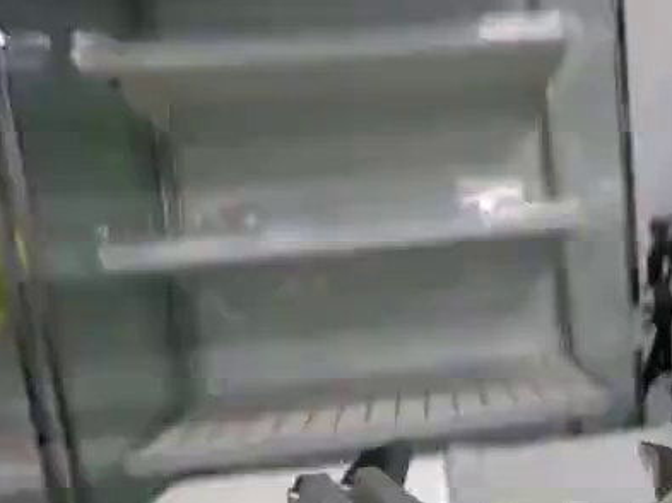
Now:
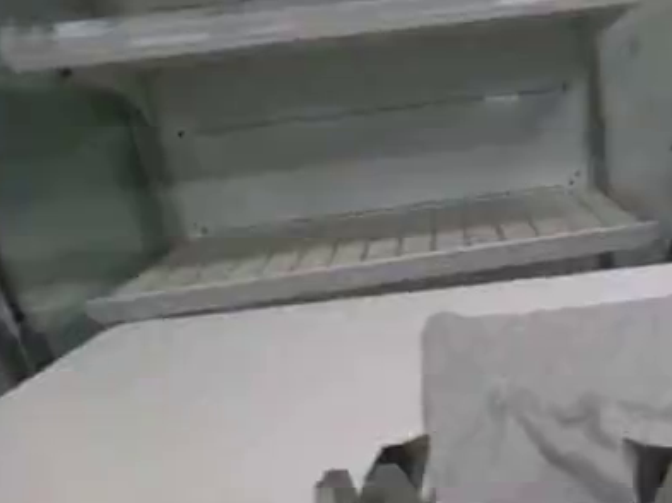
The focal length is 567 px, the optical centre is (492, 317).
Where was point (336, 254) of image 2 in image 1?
[342, 415]
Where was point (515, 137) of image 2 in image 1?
[496, 313]
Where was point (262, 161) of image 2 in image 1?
[280, 330]
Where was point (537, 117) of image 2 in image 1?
[514, 297]
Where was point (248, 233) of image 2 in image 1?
[262, 392]
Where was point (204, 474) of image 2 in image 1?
out of view
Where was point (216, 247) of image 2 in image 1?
[234, 404]
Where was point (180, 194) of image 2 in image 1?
[205, 357]
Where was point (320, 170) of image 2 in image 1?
[329, 338]
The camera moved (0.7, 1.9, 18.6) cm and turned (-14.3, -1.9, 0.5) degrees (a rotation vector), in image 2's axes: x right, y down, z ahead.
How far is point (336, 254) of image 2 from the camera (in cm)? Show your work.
Same point in image 1: (342, 415)
Lens distortion: small
With the camera's turn undone = (342, 415) rotated by (14.3, 1.9, -0.5) degrees = (364, 273)
Disparity in x = 364 - 336 = 28 px
Pixels from centre = 364 - 492 = -128 px
Depth = (focal length × move right - pixels from centre × move ahead) / disparity = (567 × 0.7 - (-128) × 18.6) / 28 = (396.9 - (-2380.8)) / 28 = 2777.7 / 28 = 99.2 cm
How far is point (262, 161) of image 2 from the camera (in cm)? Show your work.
Same point in image 1: (280, 330)
Lens distortion: small
With the camera's turn undone = (280, 330) rotated by (14.3, 1.9, -0.5) degrees = (296, 189)
Disparity in x = 296 - 262 = 34 px
Pixels from centre = 296 - 492 = -196 px
Depth = (focal length × move right - pixels from centre × move ahead) / disparity = (567 × 0.7 - (-196) × 18.6) / 34 = (396.9 - (-3645.6)) / 34 = 4042.5 / 34 = 118.9 cm
